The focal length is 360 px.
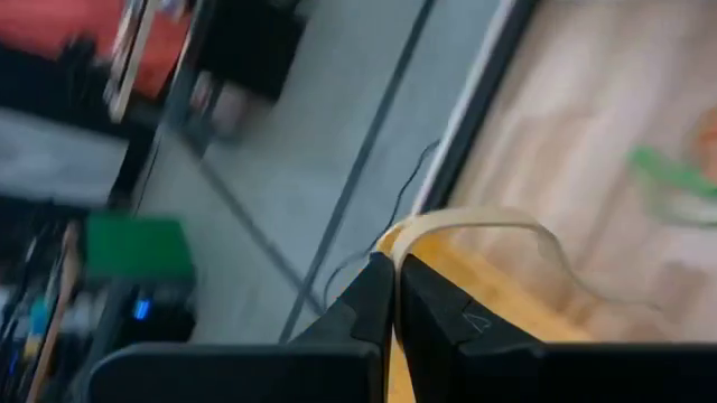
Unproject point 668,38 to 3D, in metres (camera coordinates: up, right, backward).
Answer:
(0.126, 0.232, -0.272)

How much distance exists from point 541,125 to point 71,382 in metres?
3.830

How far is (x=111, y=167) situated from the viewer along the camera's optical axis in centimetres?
341.7

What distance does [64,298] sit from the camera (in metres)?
2.437

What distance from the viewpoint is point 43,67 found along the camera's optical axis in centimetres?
245.2

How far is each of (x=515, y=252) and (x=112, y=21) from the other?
2843 mm

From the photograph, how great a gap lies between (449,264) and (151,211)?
14.100ft

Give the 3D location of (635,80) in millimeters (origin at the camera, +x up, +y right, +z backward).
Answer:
(98, 215, -282)

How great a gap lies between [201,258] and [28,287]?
3.802 ft

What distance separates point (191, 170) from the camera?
334.4 centimetres

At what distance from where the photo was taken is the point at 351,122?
1848 mm

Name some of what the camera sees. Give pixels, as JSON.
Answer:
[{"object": "tan rubber band", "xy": [493, 218]}]

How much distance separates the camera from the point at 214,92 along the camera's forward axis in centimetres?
250.6

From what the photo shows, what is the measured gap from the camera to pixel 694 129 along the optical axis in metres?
0.252

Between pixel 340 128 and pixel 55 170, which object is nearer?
pixel 340 128

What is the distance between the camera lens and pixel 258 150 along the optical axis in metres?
2.512

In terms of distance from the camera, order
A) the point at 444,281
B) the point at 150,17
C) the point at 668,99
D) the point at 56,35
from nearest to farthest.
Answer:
the point at 444,281
the point at 668,99
the point at 150,17
the point at 56,35

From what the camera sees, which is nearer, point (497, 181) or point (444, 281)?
point (444, 281)
